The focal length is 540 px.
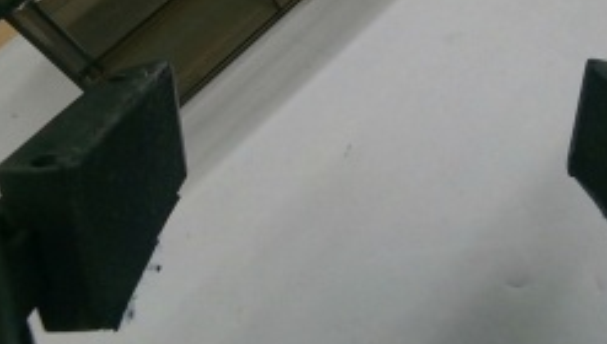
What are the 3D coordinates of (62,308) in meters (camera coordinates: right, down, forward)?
(-0.033, 0.019, 0.079)

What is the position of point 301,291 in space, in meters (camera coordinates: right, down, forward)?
(0.000, 0.033, 0.153)

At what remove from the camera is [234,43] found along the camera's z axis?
0.227 meters

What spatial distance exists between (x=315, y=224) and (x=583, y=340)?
0.257 ft

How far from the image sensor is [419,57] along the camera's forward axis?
0.185 m

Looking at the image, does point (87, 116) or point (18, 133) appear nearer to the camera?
point (87, 116)

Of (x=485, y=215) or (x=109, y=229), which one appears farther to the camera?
(x=485, y=215)

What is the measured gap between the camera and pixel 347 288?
0.148m

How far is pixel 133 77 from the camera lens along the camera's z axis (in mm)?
99

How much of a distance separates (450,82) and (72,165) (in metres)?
0.132

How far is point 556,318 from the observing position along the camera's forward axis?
122 millimetres

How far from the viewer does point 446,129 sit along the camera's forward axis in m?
0.163

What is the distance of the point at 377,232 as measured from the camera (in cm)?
15.4

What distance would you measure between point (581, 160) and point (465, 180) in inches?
2.06

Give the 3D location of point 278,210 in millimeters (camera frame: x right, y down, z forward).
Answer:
(-7, 12, 173)

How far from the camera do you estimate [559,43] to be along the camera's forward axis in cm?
16.3

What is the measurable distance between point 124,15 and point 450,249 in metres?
0.140

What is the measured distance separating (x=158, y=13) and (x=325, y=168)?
8.9cm

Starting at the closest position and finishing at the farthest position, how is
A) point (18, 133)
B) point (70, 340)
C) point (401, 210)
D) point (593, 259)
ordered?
point (593, 259)
point (401, 210)
point (70, 340)
point (18, 133)

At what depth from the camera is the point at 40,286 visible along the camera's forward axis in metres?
0.077

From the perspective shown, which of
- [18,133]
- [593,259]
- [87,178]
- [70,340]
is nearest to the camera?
[87,178]

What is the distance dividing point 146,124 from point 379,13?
0.140 m

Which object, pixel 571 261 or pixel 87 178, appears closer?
pixel 87 178
